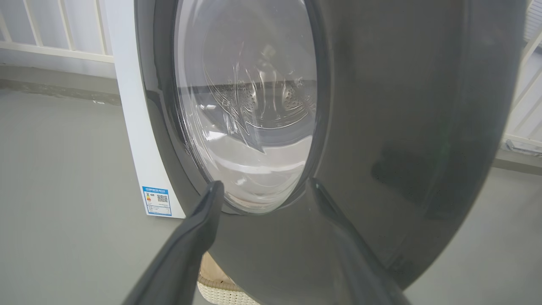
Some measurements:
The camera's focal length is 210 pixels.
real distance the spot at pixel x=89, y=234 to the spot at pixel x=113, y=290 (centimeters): 18.3
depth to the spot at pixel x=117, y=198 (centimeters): 64.9
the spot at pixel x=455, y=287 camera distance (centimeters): 58.0
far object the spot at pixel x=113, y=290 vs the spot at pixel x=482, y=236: spot at pixel x=482, y=236
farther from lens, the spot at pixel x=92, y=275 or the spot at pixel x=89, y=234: spot at pixel x=89, y=234
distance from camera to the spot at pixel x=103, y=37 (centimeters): 107.1
